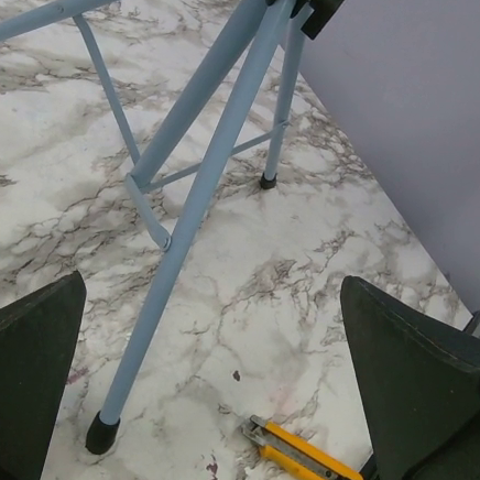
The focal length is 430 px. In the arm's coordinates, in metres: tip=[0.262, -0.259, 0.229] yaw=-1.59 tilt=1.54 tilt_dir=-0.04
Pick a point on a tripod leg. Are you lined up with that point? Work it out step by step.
Tripod leg: pixel (107, 423)
Where the gripper would land if it went straight down: (53, 422)
Error right in the picture: about 0.029 m
Error up in the picture: about -0.001 m
Picture right, in the arm's axes = (cos(yaw), sin(yaw)) = (cos(-1.59), sin(-1.59)) = (-0.019, -1.000)
Picture up, in the arm's axes = (-sin(yaw), cos(yaw)) = (1.000, -0.019)
Move = error right * picture right + error up * picture up = 0.029 * (-0.019, -1.000) + (-0.001) * (1.000, -0.019) = (-0.002, -0.029) m
Goal = tip + move = (0.262, -0.259) + (-0.002, -0.029) = (0.260, -0.288) m
Distance to move = sqrt((-0.002)^2 + (-0.029)^2) = 0.029 m
Lined up (within 0.02 m)? 0.029 >= 0.02, so no
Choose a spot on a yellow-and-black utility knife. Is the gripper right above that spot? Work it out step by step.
Yellow-and-black utility knife: pixel (309, 465)
Where the gripper would land if it went straight down: (53, 422)
Error right in the picture: about 0.216 m
Error up in the picture: about -0.009 m
Picture right, in the arm's axes = (cos(yaw), sin(yaw)) = (cos(-1.59), sin(-1.59)) = (-0.019, -1.000)
Picture up, in the arm's axes = (-sin(yaw), cos(yaw)) = (1.000, -0.019)
Move = error right * picture right + error up * picture up = 0.216 * (-0.019, -1.000) + (-0.009) * (1.000, -0.019) = (-0.013, -0.216) m
Goal = tip + move = (0.262, -0.259) + (-0.013, -0.216) = (0.249, -0.475) m
Distance to move = sqrt((-0.013)^2 + (-0.216)^2) = 0.216 m
Lined up (within 0.02 m)? 0.216 >= 0.02, so no
